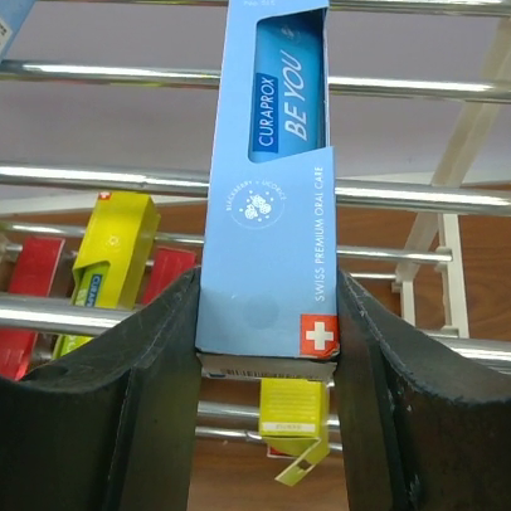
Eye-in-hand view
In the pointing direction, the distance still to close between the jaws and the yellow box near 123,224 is 12.3 cm.
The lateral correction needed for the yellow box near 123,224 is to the left.
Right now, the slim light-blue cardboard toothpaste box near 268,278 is 2.0 cm from the gripper tips.
